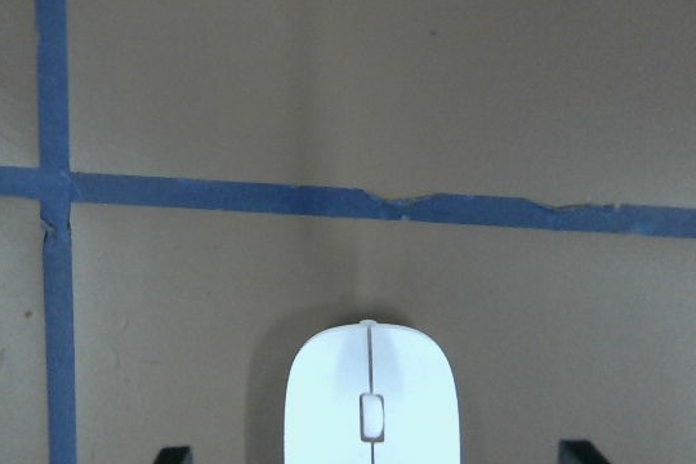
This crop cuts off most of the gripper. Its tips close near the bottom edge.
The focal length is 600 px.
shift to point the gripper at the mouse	Right by 0.2cm / up by 0.1cm.
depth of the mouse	18.8cm.
